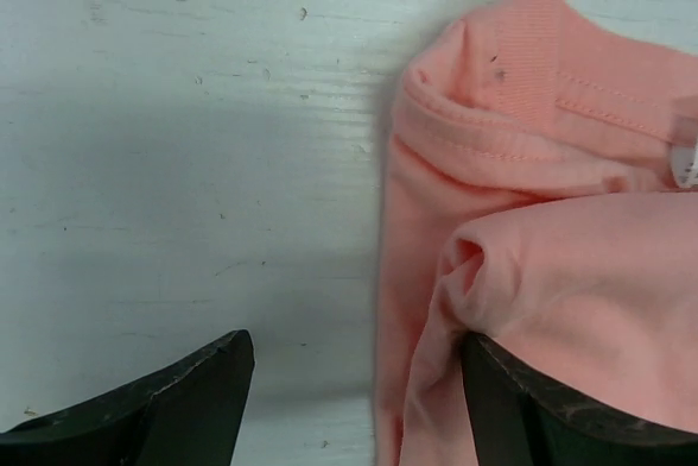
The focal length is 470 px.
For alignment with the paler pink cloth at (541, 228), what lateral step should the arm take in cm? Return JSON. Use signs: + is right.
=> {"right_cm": 5.6}
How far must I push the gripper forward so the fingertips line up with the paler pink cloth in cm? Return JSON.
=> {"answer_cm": 1.9}
